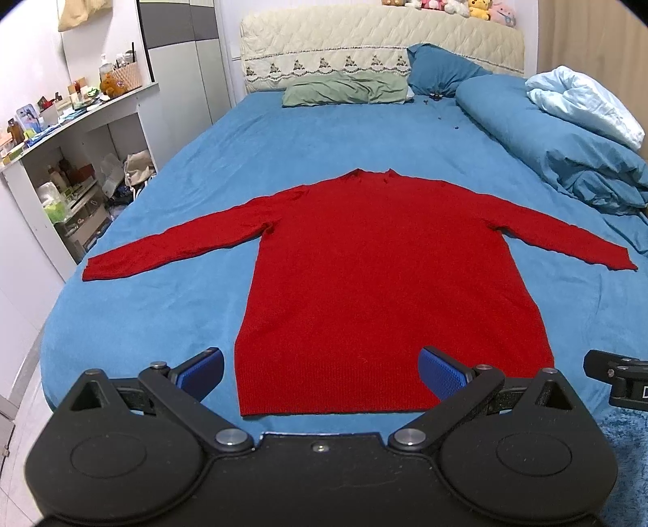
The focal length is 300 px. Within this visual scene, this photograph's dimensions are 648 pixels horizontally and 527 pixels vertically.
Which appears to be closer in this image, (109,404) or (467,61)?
(109,404)

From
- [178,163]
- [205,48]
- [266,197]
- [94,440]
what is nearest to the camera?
[94,440]

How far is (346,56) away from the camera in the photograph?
57.01 inches

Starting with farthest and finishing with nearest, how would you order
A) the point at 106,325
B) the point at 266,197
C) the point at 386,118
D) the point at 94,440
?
the point at 386,118 > the point at 266,197 > the point at 106,325 > the point at 94,440

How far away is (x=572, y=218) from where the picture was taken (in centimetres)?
53.6

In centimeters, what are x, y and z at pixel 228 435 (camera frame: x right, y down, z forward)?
(-2.1, 3.6, 6.1)

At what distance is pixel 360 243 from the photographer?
0.515 m

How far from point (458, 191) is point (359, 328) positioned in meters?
0.454

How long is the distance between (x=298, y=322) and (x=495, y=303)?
29.8 cm

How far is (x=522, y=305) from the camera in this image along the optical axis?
1.286ft

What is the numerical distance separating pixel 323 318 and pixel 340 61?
174.3 cm

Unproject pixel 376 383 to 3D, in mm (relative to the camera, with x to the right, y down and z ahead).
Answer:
(68, 123, 333)

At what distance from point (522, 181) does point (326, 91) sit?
3.478ft

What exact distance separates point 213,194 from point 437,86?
1.463 meters

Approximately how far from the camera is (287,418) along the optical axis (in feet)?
1.029

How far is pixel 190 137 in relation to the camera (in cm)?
128.8

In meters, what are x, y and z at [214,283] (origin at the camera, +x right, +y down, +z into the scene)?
(-0.170, 0.007, 0.471)

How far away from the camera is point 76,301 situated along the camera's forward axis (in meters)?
0.447

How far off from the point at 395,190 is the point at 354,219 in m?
0.151

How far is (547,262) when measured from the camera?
0.453 meters

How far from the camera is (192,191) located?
2.350ft

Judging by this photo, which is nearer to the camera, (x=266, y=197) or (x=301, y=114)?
(x=266, y=197)
